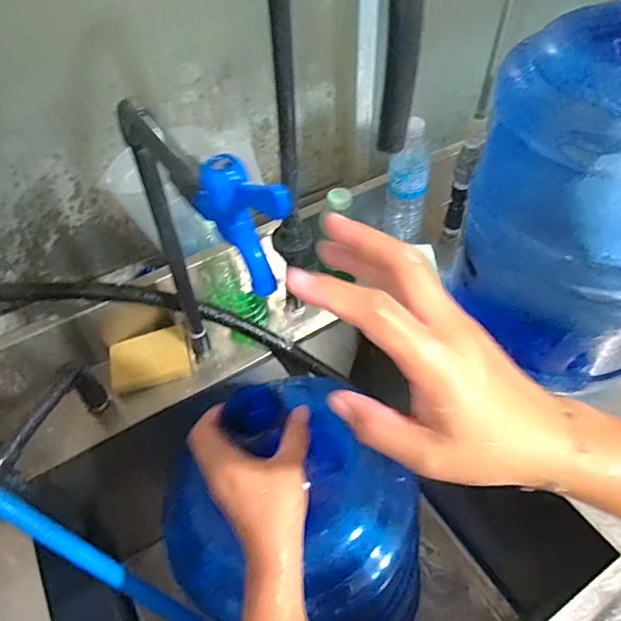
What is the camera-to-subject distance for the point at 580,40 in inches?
16.45

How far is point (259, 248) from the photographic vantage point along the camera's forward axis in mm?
308

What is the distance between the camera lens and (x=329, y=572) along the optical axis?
714mm

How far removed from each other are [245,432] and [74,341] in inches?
14.78

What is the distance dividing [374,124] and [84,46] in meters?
0.43

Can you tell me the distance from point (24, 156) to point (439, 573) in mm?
881

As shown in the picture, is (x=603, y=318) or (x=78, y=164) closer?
(x=603, y=318)

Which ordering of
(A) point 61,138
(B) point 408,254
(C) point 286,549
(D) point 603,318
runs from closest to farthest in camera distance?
(B) point 408,254 < (C) point 286,549 < (D) point 603,318 < (A) point 61,138

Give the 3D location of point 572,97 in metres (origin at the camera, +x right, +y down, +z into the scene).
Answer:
(0.222, -0.181, 0.412)

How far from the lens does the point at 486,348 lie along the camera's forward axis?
236 millimetres

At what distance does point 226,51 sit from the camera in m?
0.67

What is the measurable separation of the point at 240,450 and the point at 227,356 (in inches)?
12.18

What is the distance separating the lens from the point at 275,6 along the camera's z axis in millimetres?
420

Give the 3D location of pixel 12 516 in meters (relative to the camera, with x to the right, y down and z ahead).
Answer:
(-0.287, 0.199, 0.469)

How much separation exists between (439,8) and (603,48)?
2.400 ft

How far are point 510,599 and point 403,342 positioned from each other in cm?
77.7

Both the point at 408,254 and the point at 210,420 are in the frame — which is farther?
the point at 210,420

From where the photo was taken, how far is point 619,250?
1.717ft

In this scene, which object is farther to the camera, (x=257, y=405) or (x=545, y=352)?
(x=545, y=352)

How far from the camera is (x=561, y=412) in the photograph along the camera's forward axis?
9.41 inches

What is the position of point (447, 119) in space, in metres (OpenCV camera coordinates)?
(0.253, -0.353, 0.897)

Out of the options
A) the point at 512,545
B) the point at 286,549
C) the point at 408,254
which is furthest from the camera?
the point at 512,545

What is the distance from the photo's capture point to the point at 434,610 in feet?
2.60
